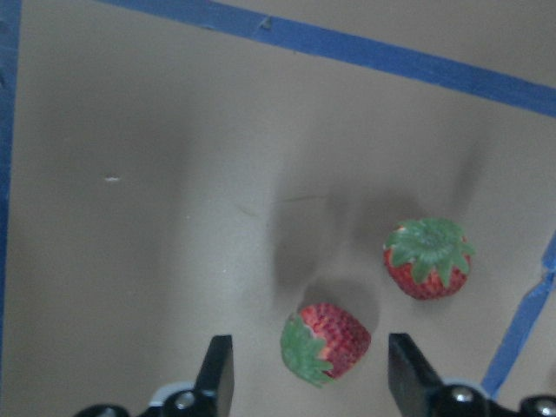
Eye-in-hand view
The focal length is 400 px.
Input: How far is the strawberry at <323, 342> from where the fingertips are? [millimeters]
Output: 8 mm
